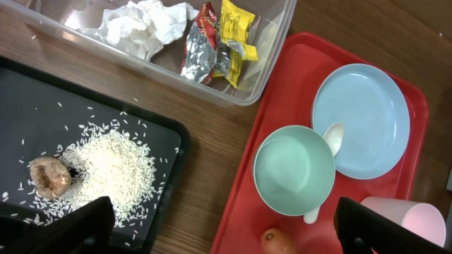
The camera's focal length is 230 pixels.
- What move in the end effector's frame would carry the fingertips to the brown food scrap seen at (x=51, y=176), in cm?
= left by 20.2, down by 9.4, forward by 13.9
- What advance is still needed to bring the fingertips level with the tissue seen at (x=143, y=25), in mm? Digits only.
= 218
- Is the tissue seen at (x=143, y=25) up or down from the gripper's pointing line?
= up
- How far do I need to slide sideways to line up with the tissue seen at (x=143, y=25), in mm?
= left by 96
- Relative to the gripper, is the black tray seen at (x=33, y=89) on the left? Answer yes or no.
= Yes
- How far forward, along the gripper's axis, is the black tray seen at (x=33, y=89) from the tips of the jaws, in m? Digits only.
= 0.204
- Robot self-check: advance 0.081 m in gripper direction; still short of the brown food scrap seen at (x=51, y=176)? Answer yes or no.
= Yes
